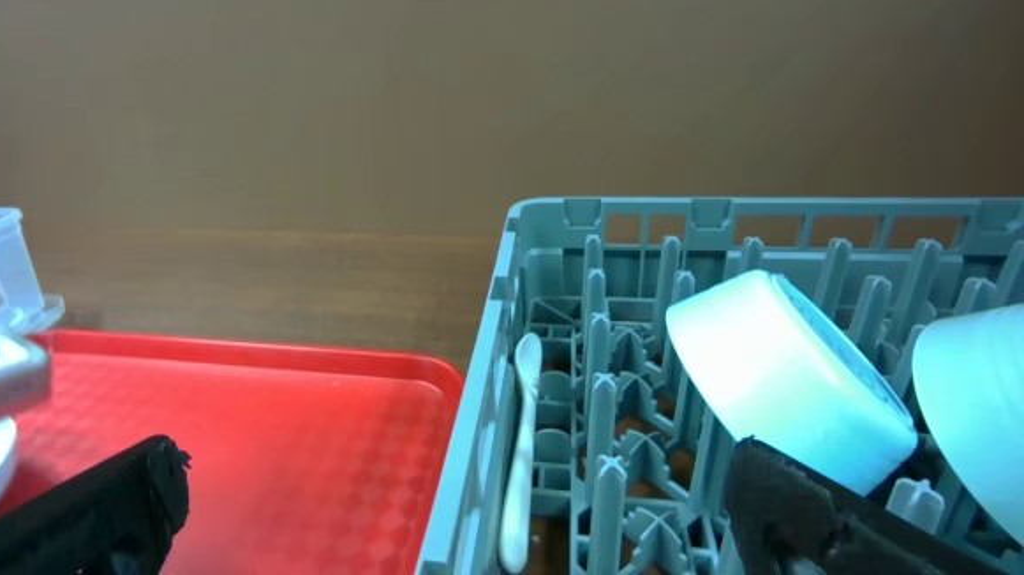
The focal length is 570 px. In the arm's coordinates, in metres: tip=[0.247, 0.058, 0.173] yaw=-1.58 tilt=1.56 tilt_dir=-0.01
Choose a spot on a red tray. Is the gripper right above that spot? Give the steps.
Red tray: at (309, 425)
Spot straight below the gripper: below the picture
Error right in the picture ≈ -0.111 m
Error up in the picture ≈ 0.228 m
Picture right, in the arm's axes = (cos(yaw), sin(yaw)) = (cos(-1.58), sin(-1.58)) = (-0.009, -1.000)
Picture up, in the arm's axes = (-sin(yaw), cos(yaw)) = (1.000, -0.009)
Move = error right × picture right + error up × picture up = -0.111 × (-0.009, -1.000) + 0.228 × (1.000, -0.009) = (0.229, 0.109) m
New position = tip + move = (0.247, 0.058) + (0.229, 0.109) = (0.476, 0.167) m
Length of the move = √(0.229² + 0.109²) = 0.254 m
Lined up (within 0.02 m)? 0.254 ≥ 0.02, so no
